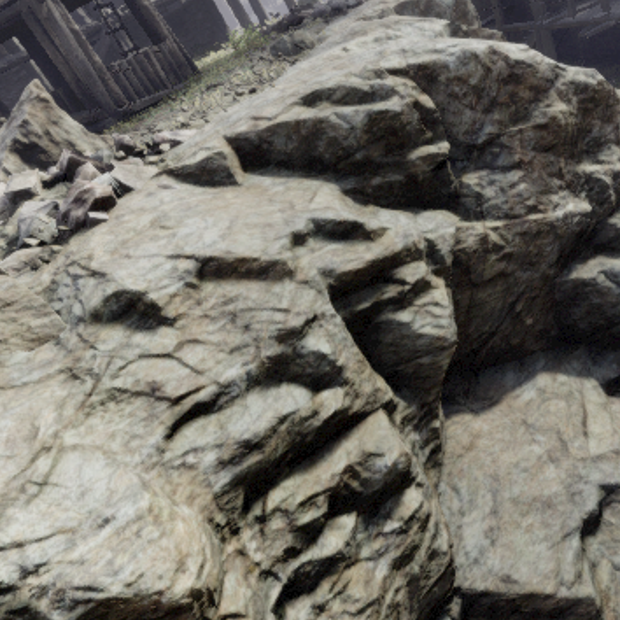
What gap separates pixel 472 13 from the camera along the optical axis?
14996mm

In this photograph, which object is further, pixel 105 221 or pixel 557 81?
pixel 557 81

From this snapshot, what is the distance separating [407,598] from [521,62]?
22.3 feet

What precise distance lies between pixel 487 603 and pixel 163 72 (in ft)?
43.2

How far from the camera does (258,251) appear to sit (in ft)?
16.7

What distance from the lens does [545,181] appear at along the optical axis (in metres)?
7.26

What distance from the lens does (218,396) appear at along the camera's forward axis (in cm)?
439

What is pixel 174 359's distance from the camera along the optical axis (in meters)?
4.46

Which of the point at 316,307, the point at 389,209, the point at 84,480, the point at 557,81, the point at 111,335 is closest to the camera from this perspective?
the point at 84,480

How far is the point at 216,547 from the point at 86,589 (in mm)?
825

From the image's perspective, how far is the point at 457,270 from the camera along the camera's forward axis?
267 inches

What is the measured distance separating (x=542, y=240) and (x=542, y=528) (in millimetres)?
3651

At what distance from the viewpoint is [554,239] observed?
728 cm

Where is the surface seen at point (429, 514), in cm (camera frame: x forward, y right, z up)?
(498, 110, -184)

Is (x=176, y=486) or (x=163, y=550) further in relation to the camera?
(x=176, y=486)

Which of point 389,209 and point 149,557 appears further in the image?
point 389,209

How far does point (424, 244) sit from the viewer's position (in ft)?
20.4

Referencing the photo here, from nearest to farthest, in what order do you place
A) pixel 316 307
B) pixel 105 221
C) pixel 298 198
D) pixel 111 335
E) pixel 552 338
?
pixel 111 335
pixel 316 307
pixel 105 221
pixel 298 198
pixel 552 338

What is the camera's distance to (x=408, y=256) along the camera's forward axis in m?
5.87

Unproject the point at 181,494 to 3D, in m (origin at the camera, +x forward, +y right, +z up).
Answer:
(3.94, -0.82, -1.22)

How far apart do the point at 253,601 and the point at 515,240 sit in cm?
530

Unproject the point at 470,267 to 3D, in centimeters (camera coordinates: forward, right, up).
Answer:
(685, 205, 55)

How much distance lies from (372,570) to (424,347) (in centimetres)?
215
